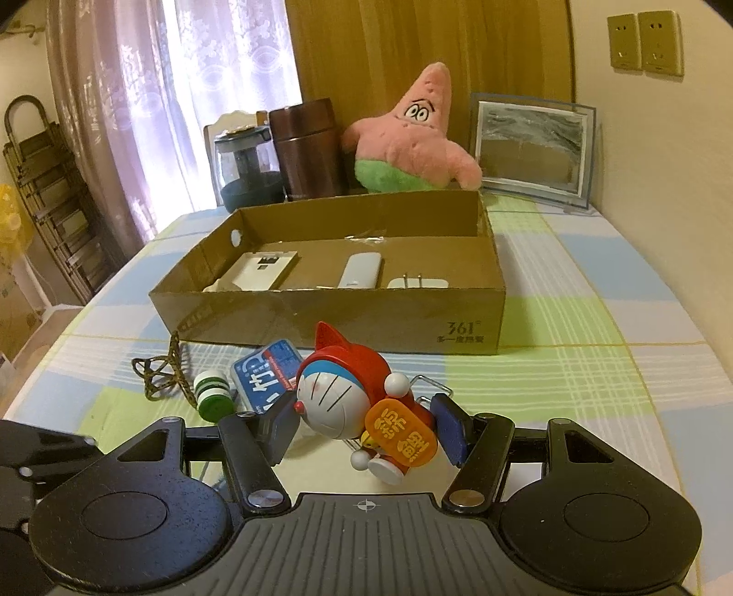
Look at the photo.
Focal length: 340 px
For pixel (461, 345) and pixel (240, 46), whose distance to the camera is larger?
pixel (240, 46)
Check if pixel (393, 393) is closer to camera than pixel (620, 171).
yes
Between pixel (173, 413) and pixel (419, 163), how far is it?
44.5 cm
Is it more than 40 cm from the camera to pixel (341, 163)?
yes
